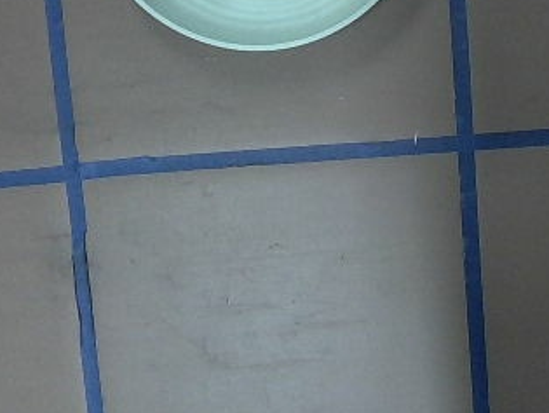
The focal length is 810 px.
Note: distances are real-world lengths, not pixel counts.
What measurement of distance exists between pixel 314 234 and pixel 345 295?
4.3 centimetres

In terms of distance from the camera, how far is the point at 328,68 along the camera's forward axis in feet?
1.583

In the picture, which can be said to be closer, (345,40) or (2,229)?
(345,40)

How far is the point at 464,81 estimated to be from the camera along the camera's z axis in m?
0.471

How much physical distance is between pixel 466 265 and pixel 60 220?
0.254 meters

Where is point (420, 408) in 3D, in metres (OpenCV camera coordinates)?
(0.091, 0.126, 0.501)

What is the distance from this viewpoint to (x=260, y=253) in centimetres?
50.4

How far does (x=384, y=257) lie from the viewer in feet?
1.615

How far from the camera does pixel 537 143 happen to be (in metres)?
0.469

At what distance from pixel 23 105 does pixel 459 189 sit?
273mm

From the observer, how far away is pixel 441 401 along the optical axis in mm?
499

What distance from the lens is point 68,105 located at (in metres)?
0.510

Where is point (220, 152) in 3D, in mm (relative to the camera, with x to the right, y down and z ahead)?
(-33, -33, 499)

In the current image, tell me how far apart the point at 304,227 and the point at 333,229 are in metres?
0.018

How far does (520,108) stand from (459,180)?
56 millimetres

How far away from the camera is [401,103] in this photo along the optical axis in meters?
0.478

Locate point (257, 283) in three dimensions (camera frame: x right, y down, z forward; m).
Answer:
(-0.010, 0.047, 0.507)

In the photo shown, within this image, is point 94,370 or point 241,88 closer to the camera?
point 241,88

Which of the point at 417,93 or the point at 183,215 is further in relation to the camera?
the point at 183,215

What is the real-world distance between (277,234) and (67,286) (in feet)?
0.452

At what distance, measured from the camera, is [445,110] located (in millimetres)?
475
